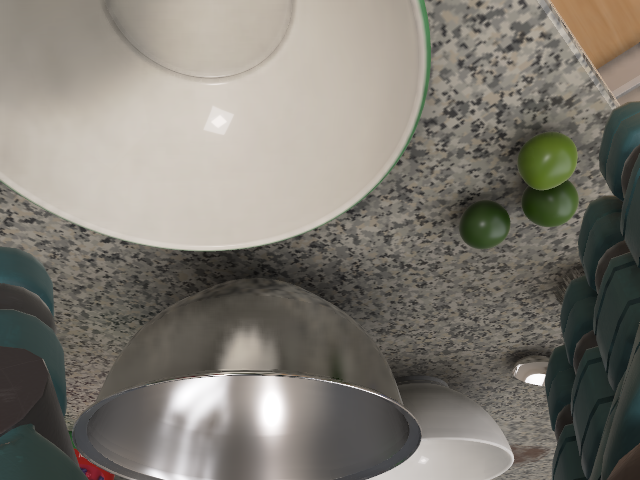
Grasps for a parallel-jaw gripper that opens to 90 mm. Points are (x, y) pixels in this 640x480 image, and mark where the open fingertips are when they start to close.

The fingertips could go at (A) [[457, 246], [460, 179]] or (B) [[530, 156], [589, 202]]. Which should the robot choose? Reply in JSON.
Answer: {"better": "A", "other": "misses"}

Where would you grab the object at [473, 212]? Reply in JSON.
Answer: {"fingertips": [[438, 194], [525, 222]]}

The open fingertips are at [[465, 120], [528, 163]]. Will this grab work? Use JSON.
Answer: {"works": false, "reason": "finger_hits_object"}

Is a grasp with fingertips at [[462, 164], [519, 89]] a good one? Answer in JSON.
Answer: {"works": false, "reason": "misses"}

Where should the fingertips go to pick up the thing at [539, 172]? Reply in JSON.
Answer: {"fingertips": [[492, 123], [588, 167]]}

